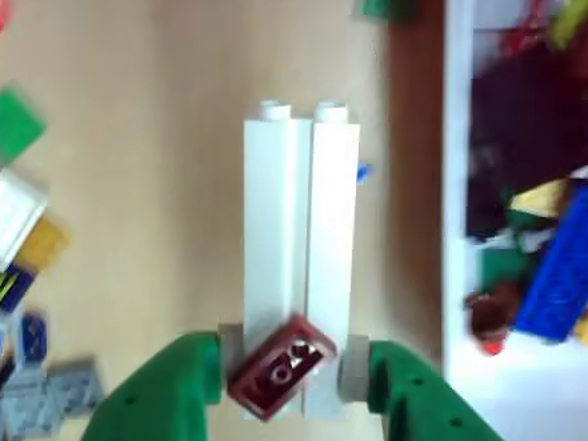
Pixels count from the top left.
(1) Tell me how far it is between the spot at (x=582, y=143) and the spot at (x=48, y=179). (Unit: inches)
Solution: approx 7.5 in
(2) Tell me how far it is between the spot at (x=470, y=363) and the spot at (x=582, y=155). (Unit: inches)
Solution: approx 3.8 in
(3) Tell me how far it is between the spot at (x=340, y=113) and the spot at (x=230, y=197). (Unit: inches)
Solution: approx 3.2 in
(4) Compare the depth of the spot at (x=582, y=143) and the spot at (x=340, y=113); which is closer to the camera?
Solution: The spot at (x=340, y=113) is nearer the lens.
(5) Depth to the spot at (x=578, y=209), please. (Unit: inches)
Solution: About 6.3 in from the camera.
(6) depth from camera for the spot at (x=48, y=179)
(Unit: inches)
Solution: It's roughly 7.1 in from the lens.
